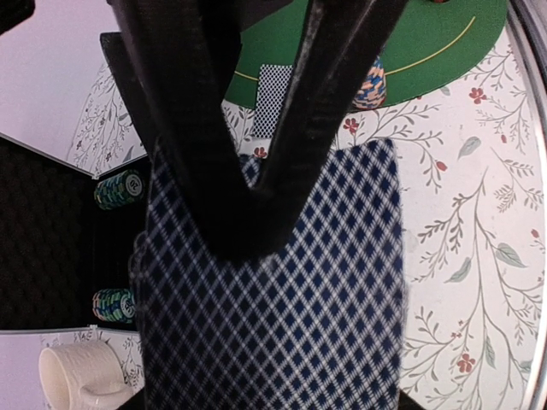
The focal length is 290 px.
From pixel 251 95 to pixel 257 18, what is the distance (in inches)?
8.34

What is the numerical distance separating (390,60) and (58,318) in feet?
1.497

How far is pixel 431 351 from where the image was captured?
7.37 inches

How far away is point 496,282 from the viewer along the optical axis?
0.587ft

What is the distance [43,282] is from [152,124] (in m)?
0.278

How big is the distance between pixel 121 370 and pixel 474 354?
387mm

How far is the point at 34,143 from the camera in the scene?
40.3cm

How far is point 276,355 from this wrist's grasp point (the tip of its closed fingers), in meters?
0.050

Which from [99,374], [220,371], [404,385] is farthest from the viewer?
[99,374]

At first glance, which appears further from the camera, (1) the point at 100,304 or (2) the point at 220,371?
(1) the point at 100,304

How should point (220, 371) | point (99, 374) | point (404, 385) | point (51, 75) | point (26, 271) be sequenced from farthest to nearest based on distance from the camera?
1. point (51, 75)
2. point (99, 374)
3. point (26, 271)
4. point (404, 385)
5. point (220, 371)

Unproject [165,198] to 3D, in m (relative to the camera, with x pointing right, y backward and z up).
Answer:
(-0.023, -0.061, 0.001)

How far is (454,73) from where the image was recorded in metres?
0.228

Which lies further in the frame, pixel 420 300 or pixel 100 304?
pixel 100 304

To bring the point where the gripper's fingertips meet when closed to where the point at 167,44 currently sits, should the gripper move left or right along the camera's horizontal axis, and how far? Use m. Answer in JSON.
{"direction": "left", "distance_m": 0.017}

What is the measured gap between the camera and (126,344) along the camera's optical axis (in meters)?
0.306

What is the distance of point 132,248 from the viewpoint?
1.034ft

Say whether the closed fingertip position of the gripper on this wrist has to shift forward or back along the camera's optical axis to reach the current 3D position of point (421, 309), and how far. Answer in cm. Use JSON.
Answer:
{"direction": "forward", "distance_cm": 10.6}

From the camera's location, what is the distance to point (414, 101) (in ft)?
0.789

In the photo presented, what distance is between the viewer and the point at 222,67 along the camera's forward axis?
0.122m

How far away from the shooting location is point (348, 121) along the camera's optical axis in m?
0.262

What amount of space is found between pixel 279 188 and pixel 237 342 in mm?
33

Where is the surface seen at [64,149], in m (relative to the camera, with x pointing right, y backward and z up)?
(-0.403, -0.465, 0.102)

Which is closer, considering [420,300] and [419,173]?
[420,300]

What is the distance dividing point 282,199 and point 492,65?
300 millimetres

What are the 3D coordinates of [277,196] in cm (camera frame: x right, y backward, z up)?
(0.1, -6.3, 0.1)

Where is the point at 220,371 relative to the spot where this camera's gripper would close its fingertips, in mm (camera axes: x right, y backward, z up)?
(-10, 45, 19)
